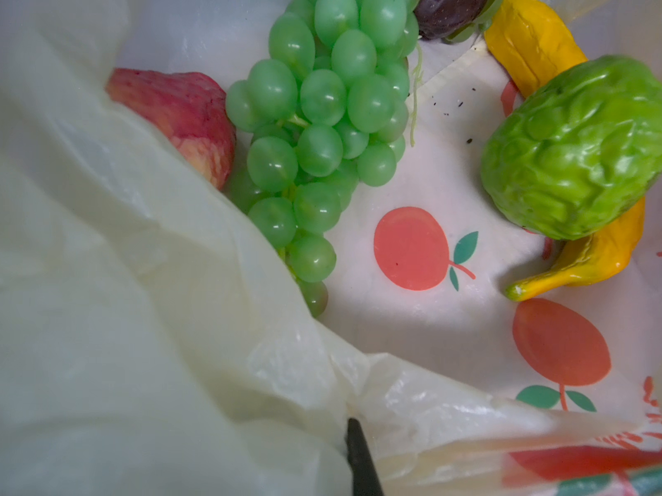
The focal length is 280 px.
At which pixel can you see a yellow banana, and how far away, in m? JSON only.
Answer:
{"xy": [528, 46], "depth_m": 0.151}

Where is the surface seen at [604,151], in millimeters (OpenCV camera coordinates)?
(100, -33, 98)

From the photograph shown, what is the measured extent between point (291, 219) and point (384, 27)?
0.250 feet

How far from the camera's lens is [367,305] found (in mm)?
135

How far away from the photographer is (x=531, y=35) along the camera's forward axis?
0.489ft

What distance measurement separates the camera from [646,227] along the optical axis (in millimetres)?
133

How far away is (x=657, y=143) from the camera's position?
9.5 centimetres

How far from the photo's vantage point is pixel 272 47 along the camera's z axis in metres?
0.107

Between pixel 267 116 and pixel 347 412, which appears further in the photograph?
pixel 267 116

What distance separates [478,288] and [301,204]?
0.340ft

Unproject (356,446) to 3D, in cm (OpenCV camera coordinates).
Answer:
(0.7, 5.0, 7.2)

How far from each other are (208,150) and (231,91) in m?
0.025

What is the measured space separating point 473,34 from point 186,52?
0.158 m

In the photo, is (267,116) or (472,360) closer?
(267,116)

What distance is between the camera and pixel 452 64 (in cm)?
16.9

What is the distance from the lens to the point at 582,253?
129mm

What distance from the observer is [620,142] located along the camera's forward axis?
0.314ft

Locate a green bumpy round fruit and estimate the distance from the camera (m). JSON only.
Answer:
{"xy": [580, 145], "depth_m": 0.101}

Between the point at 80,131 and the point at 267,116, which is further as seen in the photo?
the point at 267,116
